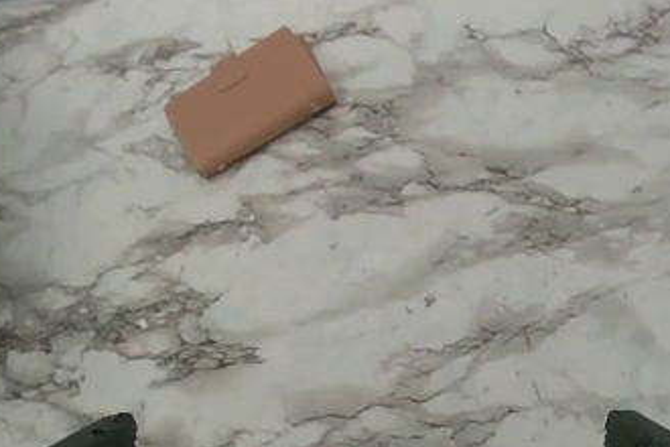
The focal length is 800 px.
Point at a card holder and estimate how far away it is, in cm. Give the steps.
Pixel: (262, 90)
Endpoints: (180, 140), (316, 59)
Size in pixels = sqrt((316 - 180)^2 + (140 - 59)^2) = 158 px
Real size ≈ 10.6 cm
Depth = focal length * real size / size in pixels = 800 * 10.6 / 158 = 53.7 cm
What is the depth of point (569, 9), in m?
0.517
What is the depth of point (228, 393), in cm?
46.0
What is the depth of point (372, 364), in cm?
44.3
